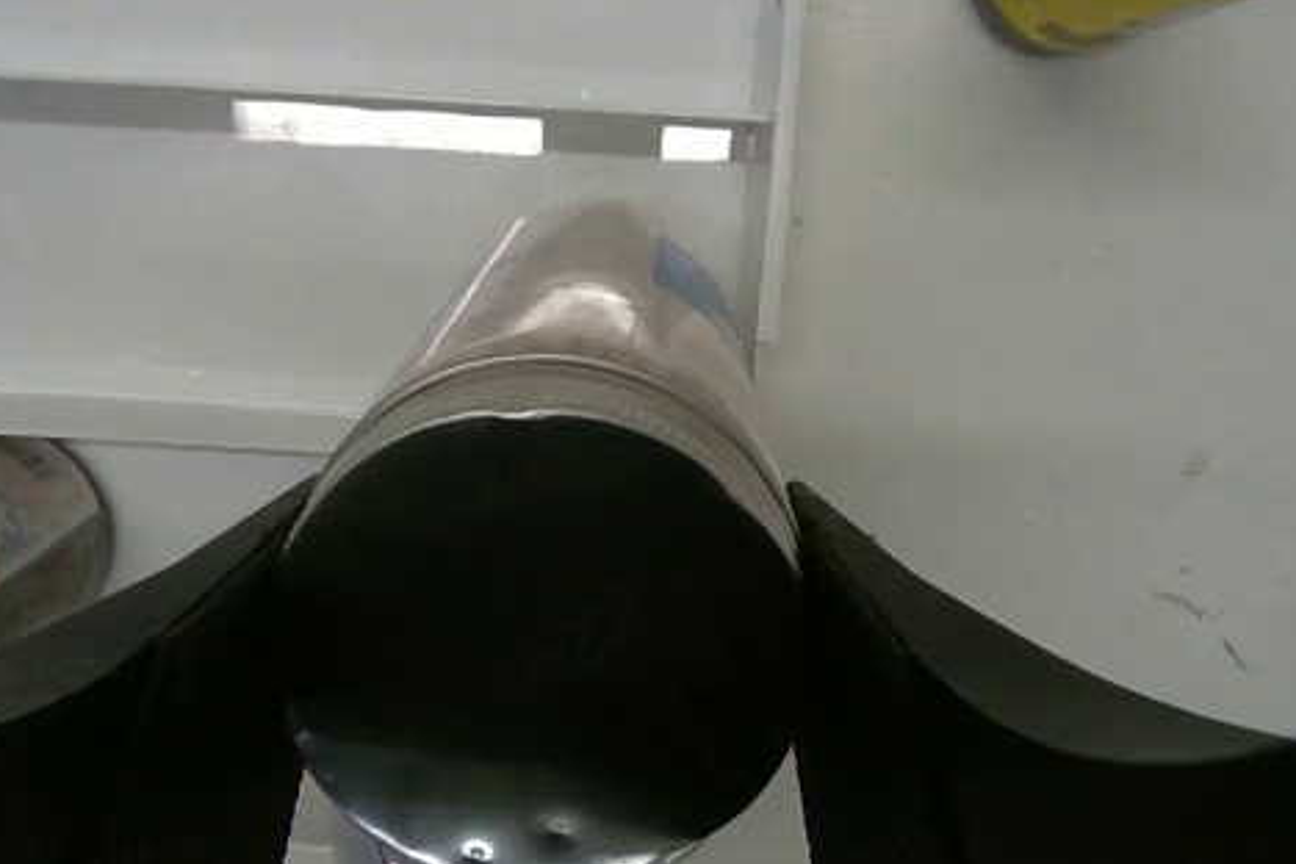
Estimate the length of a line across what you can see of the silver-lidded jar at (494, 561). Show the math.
Real size ≈ 5.3 cm
Opposite edges: (282, 599), (790, 510)
Size in pixels = √((790 - 282)² + (599 - 510)²) = 516 px
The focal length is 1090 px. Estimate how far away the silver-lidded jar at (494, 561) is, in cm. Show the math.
Distance = focal length · real size / size in pixels = 1090 · 5.3 / 516 = 11.2 cm
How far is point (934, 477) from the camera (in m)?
0.288
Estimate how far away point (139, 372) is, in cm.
27.8
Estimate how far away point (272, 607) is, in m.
0.113
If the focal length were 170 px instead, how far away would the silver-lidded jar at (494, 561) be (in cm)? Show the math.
Distance = focal length · real size / size in pixels = 170 · 5.3 / 516 = 1.7 cm
